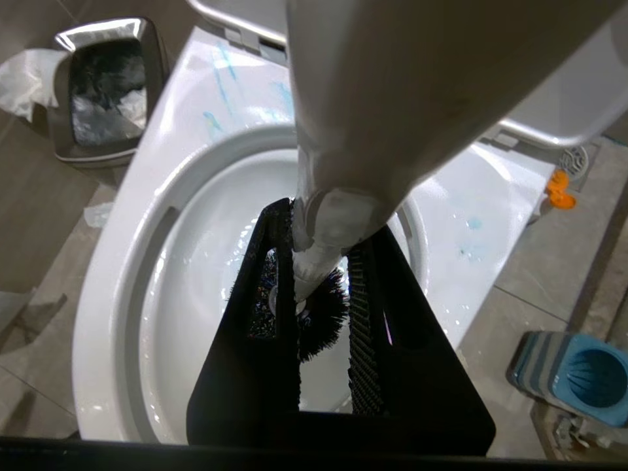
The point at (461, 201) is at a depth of 428 mm.
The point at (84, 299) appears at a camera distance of 421 mm.
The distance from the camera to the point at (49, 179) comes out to 753 mm.
